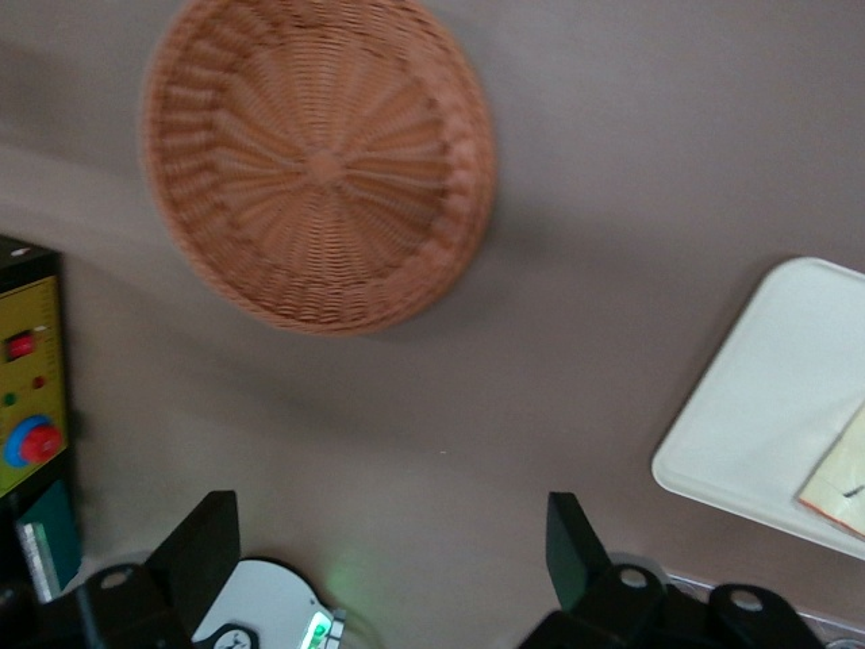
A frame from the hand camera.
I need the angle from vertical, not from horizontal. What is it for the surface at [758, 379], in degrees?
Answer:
around 90°
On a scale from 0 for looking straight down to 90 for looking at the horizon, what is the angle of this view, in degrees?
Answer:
around 24°
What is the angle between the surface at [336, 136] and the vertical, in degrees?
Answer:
around 88°
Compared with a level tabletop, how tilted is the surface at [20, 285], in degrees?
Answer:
around 89°
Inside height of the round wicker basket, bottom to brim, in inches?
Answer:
around 1.7 inches
